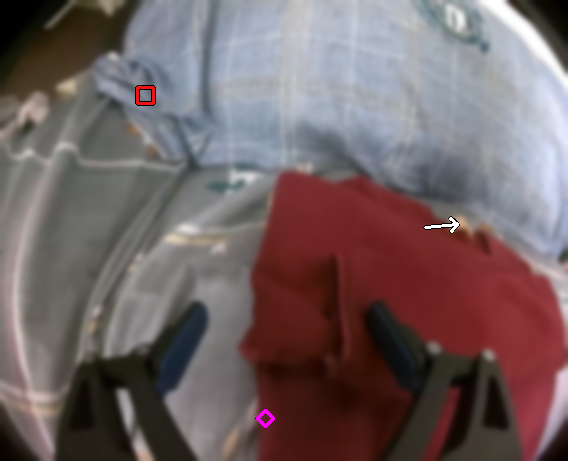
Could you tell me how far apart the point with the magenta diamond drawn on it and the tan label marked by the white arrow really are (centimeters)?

28.4 cm.

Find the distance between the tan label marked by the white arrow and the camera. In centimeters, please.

21.4 cm.

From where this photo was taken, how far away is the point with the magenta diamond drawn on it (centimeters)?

9.0 cm.

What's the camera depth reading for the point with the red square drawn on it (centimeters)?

20.1 cm.

